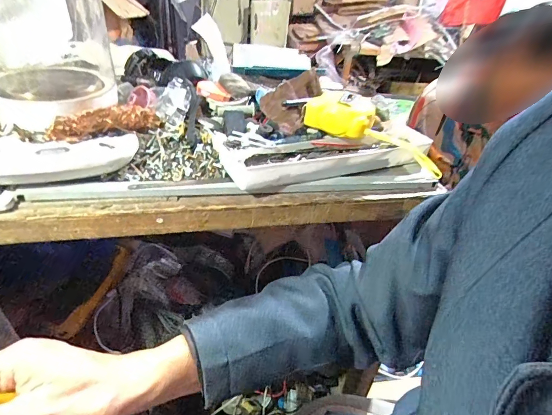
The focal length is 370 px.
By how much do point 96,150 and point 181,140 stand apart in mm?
94

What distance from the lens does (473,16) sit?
2.130 meters

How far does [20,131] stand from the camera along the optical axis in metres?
0.390

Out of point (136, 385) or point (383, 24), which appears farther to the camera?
point (383, 24)

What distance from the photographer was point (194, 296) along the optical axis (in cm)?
71.5

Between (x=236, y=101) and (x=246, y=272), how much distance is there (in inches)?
14.64

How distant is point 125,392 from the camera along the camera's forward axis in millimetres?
277

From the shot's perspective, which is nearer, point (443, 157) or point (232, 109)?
point (232, 109)

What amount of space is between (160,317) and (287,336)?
1.253 feet

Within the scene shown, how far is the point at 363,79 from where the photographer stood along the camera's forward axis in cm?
223.1

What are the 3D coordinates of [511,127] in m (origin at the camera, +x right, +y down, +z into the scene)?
(0.151, -0.052, 0.238)

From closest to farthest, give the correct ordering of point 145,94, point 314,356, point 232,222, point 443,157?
point 314,356, point 232,222, point 145,94, point 443,157

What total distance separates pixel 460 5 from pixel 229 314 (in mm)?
2438

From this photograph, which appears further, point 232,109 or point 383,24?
point 383,24

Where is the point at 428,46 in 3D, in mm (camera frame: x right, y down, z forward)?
(858, -901, 2079)

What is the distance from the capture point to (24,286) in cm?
61.4

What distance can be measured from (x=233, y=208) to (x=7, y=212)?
217 mm

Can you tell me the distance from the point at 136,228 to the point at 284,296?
0.170 metres

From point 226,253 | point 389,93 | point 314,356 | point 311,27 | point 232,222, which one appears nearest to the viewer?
point 314,356

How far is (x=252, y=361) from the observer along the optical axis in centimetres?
34.1

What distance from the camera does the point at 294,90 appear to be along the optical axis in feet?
1.626

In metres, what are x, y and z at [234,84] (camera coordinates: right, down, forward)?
(-0.056, -0.163, 0.492)

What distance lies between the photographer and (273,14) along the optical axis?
7.668 feet
